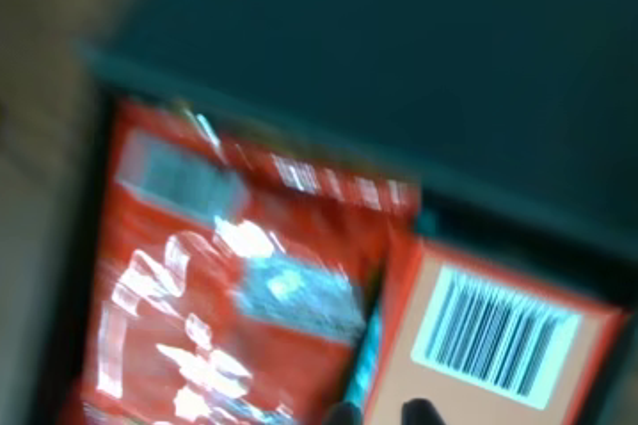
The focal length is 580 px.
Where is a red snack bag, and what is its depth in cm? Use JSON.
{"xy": [242, 256], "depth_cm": 20.1}
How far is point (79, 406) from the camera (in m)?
0.24
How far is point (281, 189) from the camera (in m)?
0.20
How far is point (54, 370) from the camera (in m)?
0.23
